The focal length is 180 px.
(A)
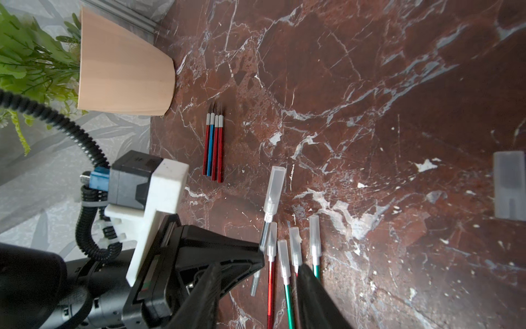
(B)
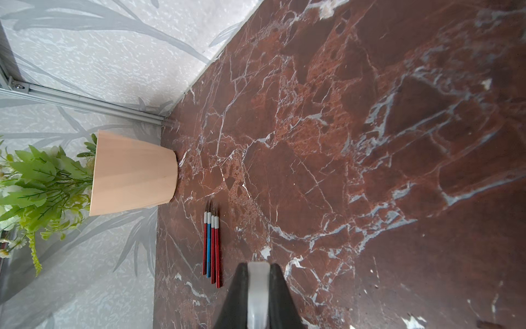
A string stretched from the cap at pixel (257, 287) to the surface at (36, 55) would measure 0.697 m.
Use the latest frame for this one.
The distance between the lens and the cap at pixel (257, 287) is 0.077 m.
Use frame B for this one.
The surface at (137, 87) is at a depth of 0.569 m.
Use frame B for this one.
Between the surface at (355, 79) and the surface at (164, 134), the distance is 0.658 m.
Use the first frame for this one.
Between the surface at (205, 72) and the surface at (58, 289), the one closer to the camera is the surface at (58, 289).
